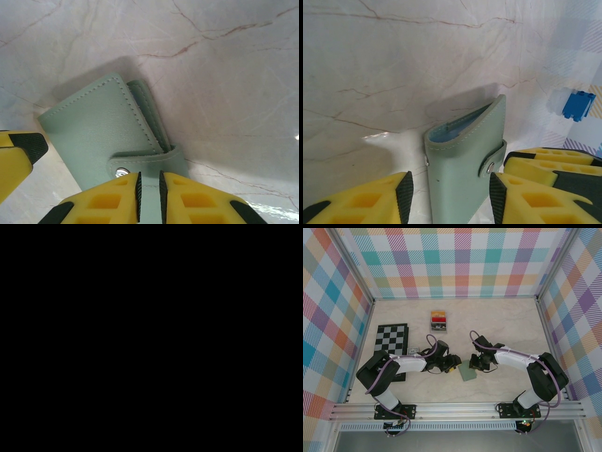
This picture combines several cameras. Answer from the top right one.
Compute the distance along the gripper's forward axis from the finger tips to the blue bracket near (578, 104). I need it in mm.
238 millimeters
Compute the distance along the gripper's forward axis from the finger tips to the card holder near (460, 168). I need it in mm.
18 millimeters
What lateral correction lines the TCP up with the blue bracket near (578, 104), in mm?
Right 237 millimeters
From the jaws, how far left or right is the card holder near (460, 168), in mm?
Right 6 millimeters
